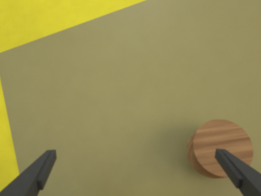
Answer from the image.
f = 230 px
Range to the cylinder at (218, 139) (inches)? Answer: Close to 6.1 in.
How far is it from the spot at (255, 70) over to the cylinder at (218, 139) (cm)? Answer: The distance is about 8.0 cm.
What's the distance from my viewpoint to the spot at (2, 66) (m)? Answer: Roughly 0.209 m.
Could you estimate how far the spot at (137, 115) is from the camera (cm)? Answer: The camera is 18.7 cm from the spot at (137, 115).
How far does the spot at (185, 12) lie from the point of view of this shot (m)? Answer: The spot at (185, 12) sits about 0.222 m away.
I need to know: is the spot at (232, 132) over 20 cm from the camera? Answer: no
